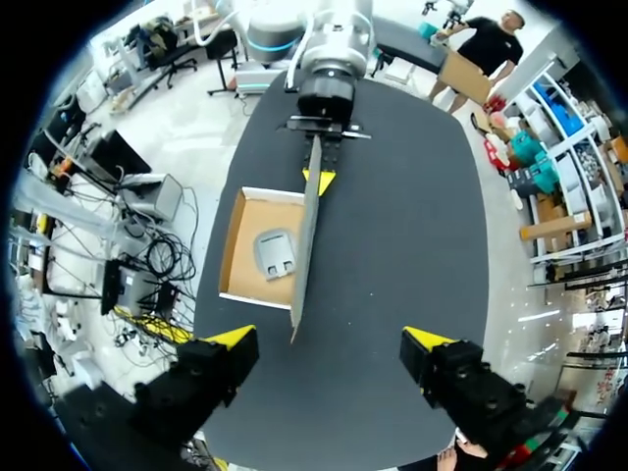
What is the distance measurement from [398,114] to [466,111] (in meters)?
2.52

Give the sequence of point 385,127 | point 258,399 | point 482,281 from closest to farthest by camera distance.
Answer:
point 258,399 → point 482,281 → point 385,127

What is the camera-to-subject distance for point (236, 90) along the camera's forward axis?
1212 millimetres

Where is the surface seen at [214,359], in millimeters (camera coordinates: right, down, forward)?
(-44, 41, 62)

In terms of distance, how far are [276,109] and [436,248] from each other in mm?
539

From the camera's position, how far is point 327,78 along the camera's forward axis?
0.569 feet

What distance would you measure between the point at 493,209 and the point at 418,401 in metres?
1.94

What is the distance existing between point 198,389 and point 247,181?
0.42m

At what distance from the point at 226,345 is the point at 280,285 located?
292mm

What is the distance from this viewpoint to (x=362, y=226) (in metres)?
0.41

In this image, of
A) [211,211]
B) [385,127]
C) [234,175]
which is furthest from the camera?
[211,211]

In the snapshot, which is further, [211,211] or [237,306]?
[211,211]

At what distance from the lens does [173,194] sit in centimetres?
90.1

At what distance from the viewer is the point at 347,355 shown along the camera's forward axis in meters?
0.36

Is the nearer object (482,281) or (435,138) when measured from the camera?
(482,281)

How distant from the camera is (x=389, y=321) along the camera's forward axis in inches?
15.06

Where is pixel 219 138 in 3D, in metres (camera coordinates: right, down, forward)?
(-0.811, -0.840, 1.202)

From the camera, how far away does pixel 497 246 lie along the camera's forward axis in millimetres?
1419

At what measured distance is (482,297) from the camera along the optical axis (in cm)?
42.9

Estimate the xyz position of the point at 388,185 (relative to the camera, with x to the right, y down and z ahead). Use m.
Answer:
(0.136, -0.150, 0.439)

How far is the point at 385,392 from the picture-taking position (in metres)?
0.35

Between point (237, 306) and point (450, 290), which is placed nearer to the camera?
point (237, 306)

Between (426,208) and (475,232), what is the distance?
0.590ft
